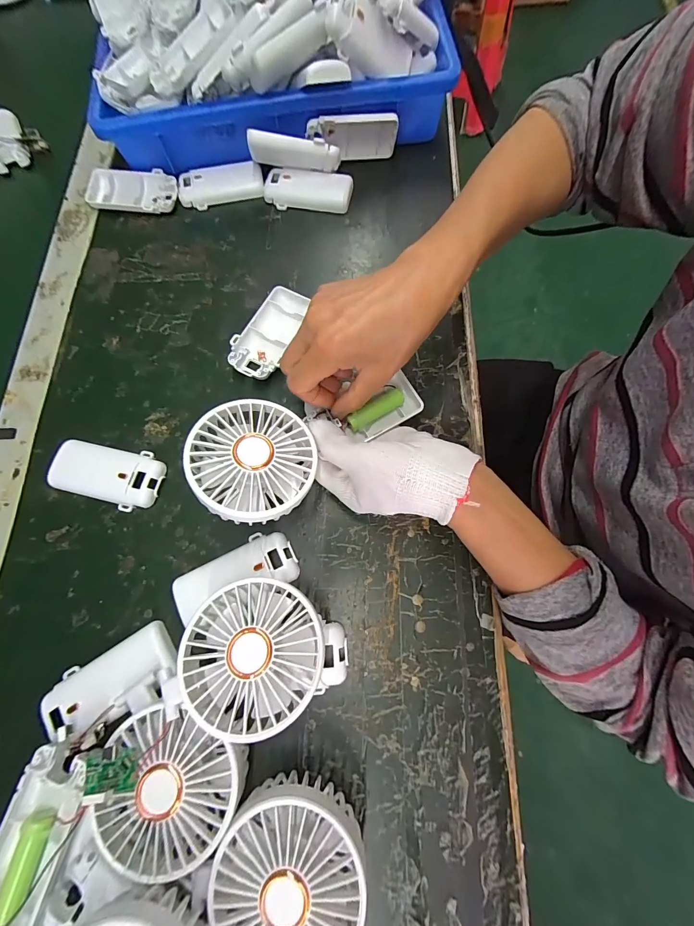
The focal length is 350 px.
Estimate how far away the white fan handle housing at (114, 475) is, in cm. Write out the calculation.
Opposite edges: (55, 455), (158, 490)
True span ≈ 9.4 cm
Span in the image = √((158 - 55)² + (490 - 455)²) = 109 px
Depth = focal length × true span / span in the image = 350 × 9.4 / 109 = 30.2 cm
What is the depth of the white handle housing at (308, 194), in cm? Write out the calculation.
Opposite edges: (263, 187), (352, 194)
True span ≈ 9.5 cm
Span in the image = √((352 - 263)² + (194 - 187)²) = 89 px
Depth = focal length × true span / span in the image = 350 × 9.5 / 89 = 37.4 cm
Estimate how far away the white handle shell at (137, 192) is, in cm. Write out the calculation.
Opposite edges: (87, 186), (177, 194)
True span ≈ 9.9 cm
Span in the image = √((177 - 87)² + (194 - 186)²) = 90 px
Depth = focal length × true span / span in the image = 350 × 9.9 / 90 = 38.5 cm
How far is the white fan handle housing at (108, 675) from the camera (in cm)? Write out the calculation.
Opposite edges: (45, 730), (174, 647)
True span ≈ 11.0 cm
Span in the image = √((174 - 45)² + (730 - 647)²) = 153 px
Depth = focal length × true span / span in the image = 350 × 11.0 / 153 = 25.2 cm
